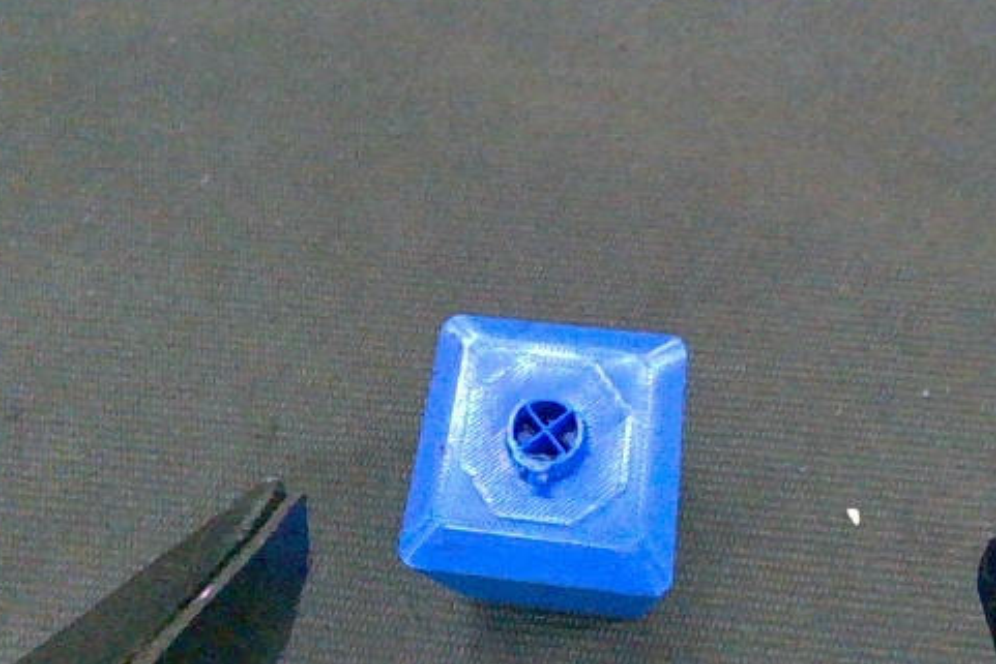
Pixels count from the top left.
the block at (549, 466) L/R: left
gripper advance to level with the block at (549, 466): 2.7 centimeters
